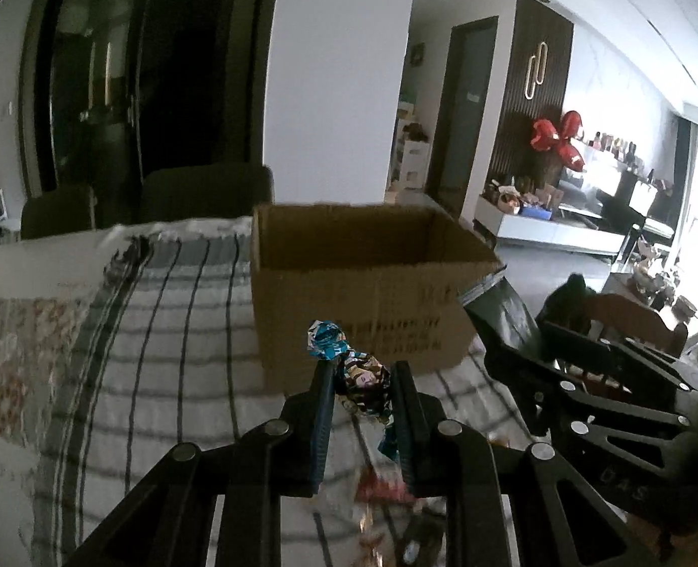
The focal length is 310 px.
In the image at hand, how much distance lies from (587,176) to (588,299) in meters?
2.946

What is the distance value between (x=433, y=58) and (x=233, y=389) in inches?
160.42

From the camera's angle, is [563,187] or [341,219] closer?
[341,219]

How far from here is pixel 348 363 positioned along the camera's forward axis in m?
0.121

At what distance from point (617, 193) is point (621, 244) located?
58.6cm

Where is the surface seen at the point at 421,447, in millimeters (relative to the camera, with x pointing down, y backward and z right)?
(43, -72, 19)

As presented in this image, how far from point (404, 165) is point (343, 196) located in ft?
7.375

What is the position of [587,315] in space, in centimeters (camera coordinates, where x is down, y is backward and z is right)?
(5.6, -44.4, 43.6)

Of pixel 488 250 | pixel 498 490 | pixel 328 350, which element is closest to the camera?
pixel 498 490

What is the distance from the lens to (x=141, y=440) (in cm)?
22.8

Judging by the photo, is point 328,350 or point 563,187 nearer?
point 328,350

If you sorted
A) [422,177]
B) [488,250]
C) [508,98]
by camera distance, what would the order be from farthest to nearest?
[422,177]
[508,98]
[488,250]

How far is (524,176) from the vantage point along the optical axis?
2265 mm

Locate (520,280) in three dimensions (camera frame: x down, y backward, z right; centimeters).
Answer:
(-2.5, -200.8, 124.1)

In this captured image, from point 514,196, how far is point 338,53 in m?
1.656

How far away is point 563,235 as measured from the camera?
224.4cm

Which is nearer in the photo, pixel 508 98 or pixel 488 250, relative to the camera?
pixel 488 250

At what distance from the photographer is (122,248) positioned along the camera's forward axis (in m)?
0.525

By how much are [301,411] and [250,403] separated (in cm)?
23.9

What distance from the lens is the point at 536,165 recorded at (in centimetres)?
219.3

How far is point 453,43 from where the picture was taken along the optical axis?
2455 millimetres

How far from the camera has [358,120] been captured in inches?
49.72

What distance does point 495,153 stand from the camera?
217.7cm
